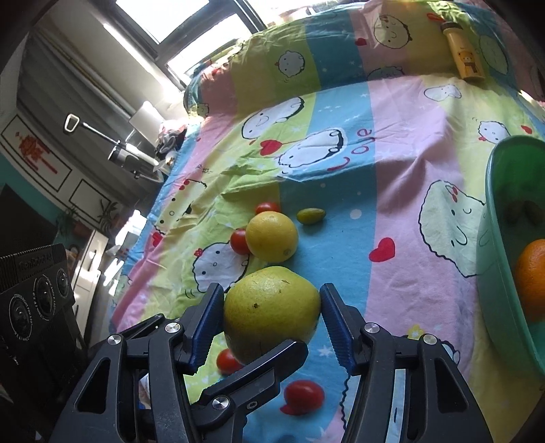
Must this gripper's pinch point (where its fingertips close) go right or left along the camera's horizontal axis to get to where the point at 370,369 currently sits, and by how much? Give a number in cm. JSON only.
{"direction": "right", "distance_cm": 3.2}

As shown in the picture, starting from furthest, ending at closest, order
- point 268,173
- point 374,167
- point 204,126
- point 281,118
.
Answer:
1. point 204,126
2. point 281,118
3. point 268,173
4. point 374,167

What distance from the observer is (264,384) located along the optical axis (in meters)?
0.070

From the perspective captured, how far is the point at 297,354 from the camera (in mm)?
87

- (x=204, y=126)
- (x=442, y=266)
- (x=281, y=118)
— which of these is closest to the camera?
(x=442, y=266)

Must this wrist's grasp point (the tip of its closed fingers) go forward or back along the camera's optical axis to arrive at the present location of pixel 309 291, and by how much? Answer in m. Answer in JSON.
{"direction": "back", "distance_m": 0.021}

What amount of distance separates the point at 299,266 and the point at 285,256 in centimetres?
2.2

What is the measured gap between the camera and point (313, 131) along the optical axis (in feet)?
1.067

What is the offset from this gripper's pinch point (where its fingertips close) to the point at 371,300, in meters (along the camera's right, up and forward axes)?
(0.086, -0.021, 0.030)

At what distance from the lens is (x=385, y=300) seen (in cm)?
15.1

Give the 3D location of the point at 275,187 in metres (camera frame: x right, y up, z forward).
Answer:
(0.006, 0.059, 0.264)

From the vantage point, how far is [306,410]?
0.386ft

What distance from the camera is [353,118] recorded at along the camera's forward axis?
27.6 centimetres

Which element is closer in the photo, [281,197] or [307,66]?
[281,197]

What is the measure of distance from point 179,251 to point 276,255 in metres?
0.216

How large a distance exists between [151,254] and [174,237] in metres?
0.061

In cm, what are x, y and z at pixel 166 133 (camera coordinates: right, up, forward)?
(-41.3, 39.3, 68.8)

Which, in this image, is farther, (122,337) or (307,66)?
(307,66)

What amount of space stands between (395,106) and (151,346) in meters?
0.391

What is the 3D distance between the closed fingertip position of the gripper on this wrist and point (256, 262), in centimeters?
12.3

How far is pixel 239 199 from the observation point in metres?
0.297

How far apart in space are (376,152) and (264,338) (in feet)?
0.733

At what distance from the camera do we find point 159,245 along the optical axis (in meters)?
0.367

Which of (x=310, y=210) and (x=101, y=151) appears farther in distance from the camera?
(x=101, y=151)

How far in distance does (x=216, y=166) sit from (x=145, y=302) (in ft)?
1.045

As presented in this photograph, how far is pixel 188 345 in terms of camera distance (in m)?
0.069

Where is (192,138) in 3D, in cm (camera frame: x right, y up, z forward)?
(-24.0, 28.9, 56.5)
